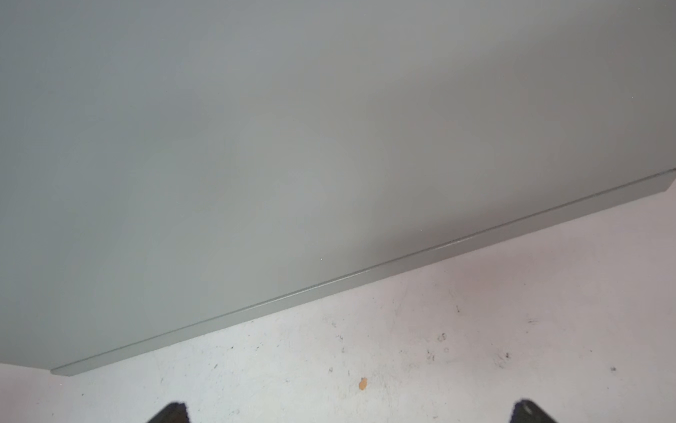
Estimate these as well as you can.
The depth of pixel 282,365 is 26.2cm.
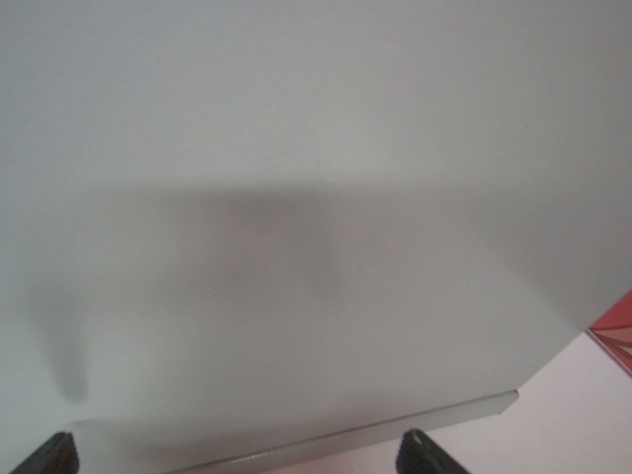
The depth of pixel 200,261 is 6.8cm.
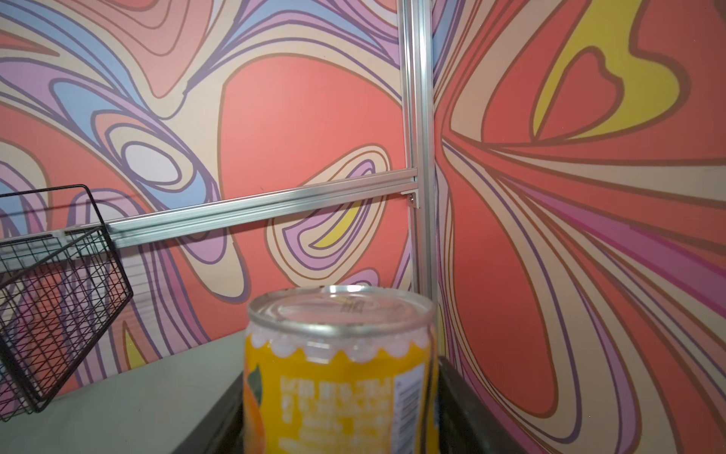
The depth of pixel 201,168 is 34.7cm.
